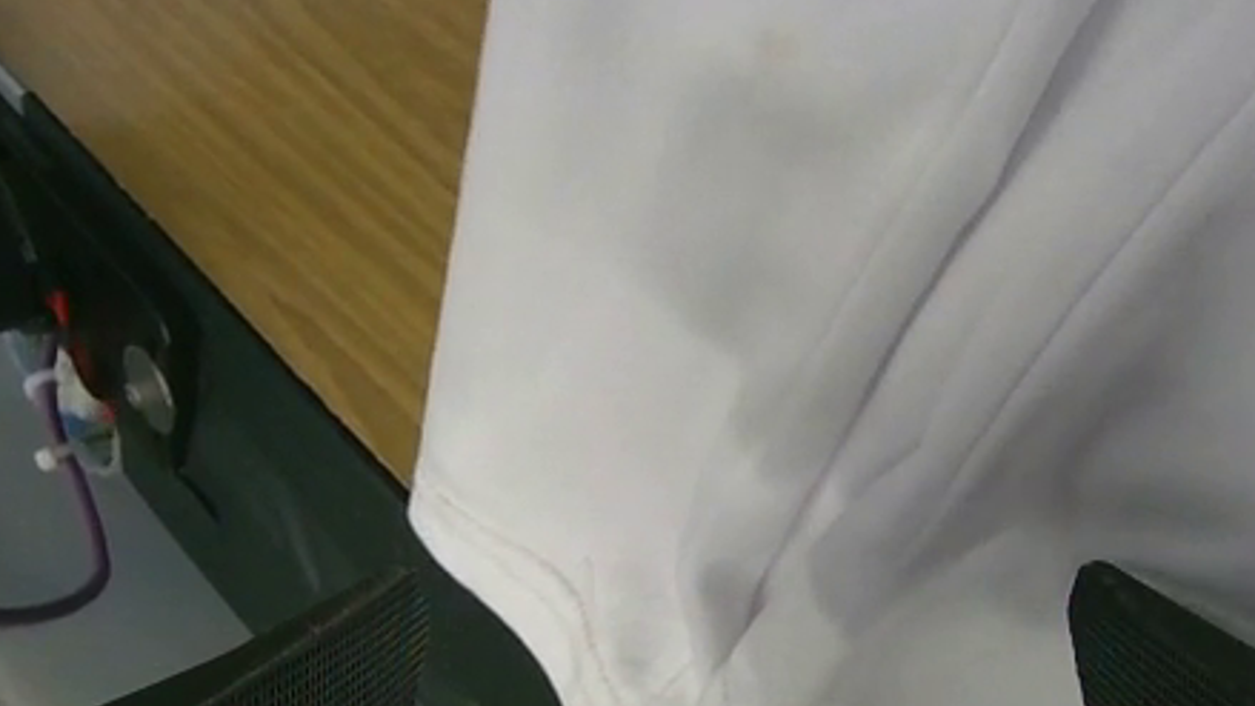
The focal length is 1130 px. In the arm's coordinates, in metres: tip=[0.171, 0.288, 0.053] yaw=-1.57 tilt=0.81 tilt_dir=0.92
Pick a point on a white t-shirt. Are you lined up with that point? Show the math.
White t-shirt: pixel (1022, 164)
Going straight down, the gripper lands at: (898, 490)
Offset right in the image ≈ 0.017 m
Offset up in the image ≈ 0.052 m
Image right, in the arm's axes = (cos(yaw), sin(yaw)) = (cos(-1.57), sin(-1.57)) = (0.001, -1.000)
Image up, in the arm's axes = (-sin(yaw), cos(yaw)) = (1.000, 0.001)
Move = offset right × image right + offset up × image up = 0.017 × (0.001, -1.000) + 0.052 × (1.000, 0.001) = (0.052, -0.017) m
Goal = tip + move = (0.171, 0.288) + (0.052, -0.017) = (0.223, 0.271) m
Length of the move = √(0.052² + (-0.017)²) = 0.055 m
Lined up (within 0.02 m)? 0.055 ≥ 0.02, so no
